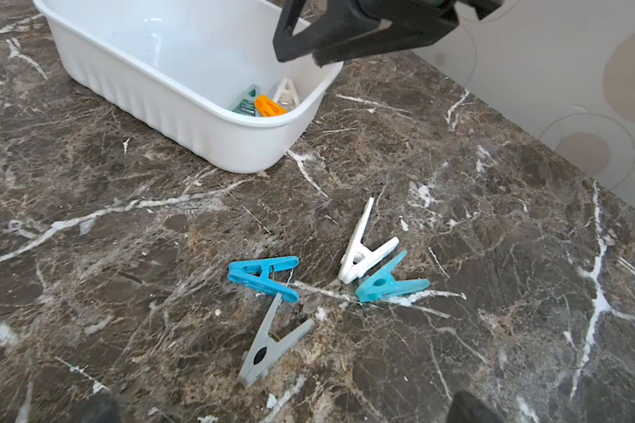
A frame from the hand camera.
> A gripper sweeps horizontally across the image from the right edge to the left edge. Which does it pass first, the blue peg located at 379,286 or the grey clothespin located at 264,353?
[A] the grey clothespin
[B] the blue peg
[B] the blue peg
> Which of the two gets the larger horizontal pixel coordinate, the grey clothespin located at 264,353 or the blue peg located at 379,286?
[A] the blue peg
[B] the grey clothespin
[A] the blue peg
